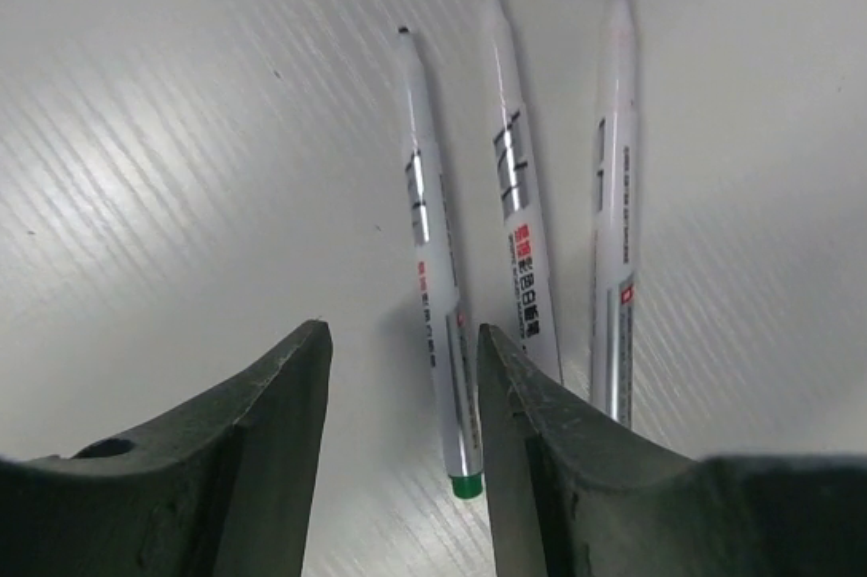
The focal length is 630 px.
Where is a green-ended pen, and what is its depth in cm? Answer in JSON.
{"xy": [434, 276], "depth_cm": 16.8}
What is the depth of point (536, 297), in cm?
16.7
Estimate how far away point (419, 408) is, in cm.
18.0
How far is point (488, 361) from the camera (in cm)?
11.4
